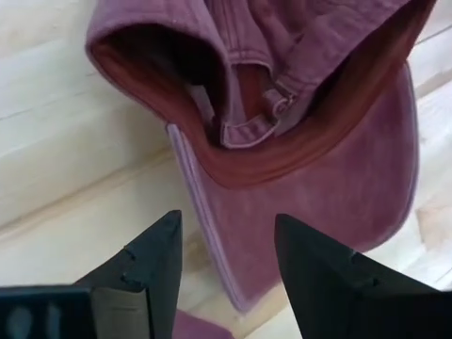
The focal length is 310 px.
| TCP to the maroon hat seen at (272, 80) along tool axis | 11.3 centimeters |
